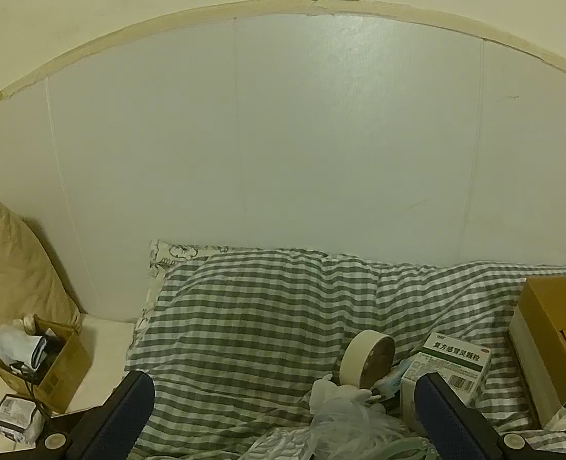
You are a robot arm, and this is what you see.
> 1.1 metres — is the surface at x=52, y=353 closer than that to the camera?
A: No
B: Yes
B: Yes
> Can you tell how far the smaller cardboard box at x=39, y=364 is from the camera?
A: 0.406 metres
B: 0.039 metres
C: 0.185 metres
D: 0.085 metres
A: 0.406 metres
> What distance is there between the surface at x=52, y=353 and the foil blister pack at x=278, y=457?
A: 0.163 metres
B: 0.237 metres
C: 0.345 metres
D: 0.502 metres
D: 0.502 metres
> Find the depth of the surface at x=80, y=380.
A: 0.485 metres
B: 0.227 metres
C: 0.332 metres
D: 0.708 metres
A: 0.485 metres
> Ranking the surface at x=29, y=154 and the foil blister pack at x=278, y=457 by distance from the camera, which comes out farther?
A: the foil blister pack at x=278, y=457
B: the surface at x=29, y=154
B: the surface at x=29, y=154
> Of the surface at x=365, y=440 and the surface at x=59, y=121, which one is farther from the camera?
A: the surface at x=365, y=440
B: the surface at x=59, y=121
B: the surface at x=59, y=121
